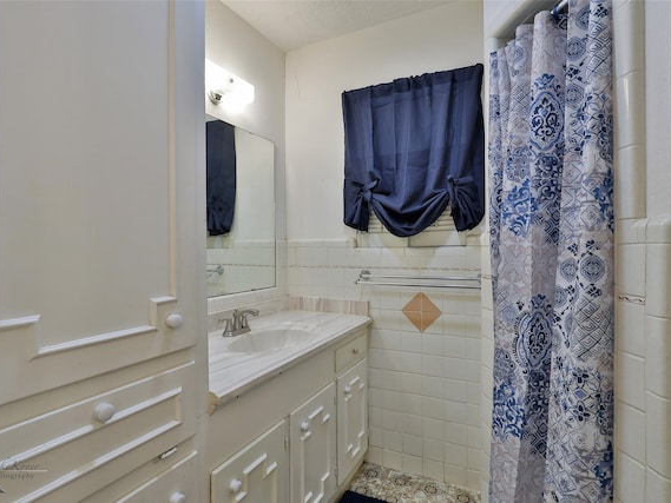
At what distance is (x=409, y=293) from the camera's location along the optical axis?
201 centimetres

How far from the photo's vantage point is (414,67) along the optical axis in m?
2.01

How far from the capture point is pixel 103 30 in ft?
2.32

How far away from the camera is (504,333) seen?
123 cm

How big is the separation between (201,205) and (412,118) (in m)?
1.45

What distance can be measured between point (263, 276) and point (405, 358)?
3.18 feet

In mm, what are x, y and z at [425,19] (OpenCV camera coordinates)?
(501, -1305, 1970)

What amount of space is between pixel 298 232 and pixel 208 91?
97 centimetres

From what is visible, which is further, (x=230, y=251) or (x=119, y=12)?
(x=230, y=251)

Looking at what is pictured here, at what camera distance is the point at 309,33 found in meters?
2.12

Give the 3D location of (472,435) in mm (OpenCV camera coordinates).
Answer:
(732, 986, 1889)

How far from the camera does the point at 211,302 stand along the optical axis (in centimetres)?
176

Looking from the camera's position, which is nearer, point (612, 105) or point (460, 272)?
point (612, 105)

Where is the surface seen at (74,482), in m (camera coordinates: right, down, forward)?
(-0.50, 0.44, 0.66)

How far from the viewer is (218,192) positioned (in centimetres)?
185

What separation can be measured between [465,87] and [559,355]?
4.77 ft

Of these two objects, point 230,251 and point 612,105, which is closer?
point 612,105

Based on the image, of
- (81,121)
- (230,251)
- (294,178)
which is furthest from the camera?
(294,178)

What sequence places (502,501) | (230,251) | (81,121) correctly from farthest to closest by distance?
(230,251) → (502,501) → (81,121)

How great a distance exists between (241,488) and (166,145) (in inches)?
41.4

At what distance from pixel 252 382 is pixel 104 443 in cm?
45

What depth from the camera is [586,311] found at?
88 cm

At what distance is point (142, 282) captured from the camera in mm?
787
